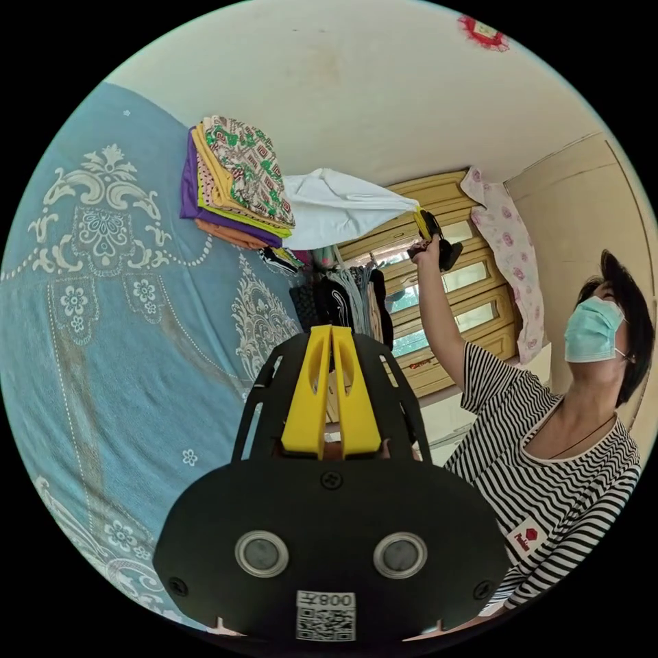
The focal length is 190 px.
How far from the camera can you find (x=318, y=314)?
0.800m

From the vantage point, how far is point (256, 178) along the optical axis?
1.243 feet

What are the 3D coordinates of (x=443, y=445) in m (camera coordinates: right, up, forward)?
(1.101, -1.102, 1.551)

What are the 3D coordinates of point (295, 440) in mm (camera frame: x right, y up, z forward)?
(-13, -38, 62)

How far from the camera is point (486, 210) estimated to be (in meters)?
1.147

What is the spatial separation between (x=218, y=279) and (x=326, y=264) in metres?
0.721

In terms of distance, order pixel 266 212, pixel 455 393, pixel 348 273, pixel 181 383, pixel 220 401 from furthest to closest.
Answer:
pixel 455 393 → pixel 348 273 → pixel 266 212 → pixel 220 401 → pixel 181 383

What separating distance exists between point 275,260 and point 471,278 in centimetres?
166.2

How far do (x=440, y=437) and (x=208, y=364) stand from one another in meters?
2.011

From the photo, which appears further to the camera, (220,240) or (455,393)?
(455,393)

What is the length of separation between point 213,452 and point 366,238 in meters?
1.560

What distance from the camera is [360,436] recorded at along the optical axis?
0.064 metres

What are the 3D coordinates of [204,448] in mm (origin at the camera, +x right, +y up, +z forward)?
(-181, -160, 207)

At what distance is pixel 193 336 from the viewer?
0.887 feet

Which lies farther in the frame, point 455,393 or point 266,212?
point 455,393

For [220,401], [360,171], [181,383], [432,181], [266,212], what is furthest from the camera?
[432,181]

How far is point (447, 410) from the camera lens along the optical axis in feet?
4.878

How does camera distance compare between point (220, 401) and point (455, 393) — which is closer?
point (220, 401)

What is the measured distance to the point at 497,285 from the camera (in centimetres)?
137.0

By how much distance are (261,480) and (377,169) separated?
5.019 feet

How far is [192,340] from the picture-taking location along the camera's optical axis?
266mm

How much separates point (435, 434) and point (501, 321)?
125.8 centimetres

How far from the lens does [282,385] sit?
0.266 feet
